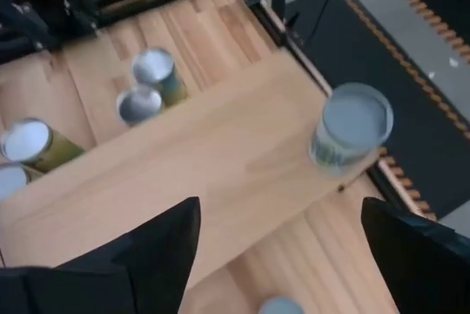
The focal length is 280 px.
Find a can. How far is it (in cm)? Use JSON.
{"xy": [36, 146], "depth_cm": 39.1}
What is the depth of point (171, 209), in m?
0.09
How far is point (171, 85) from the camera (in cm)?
46.2
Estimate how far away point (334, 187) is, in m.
0.32
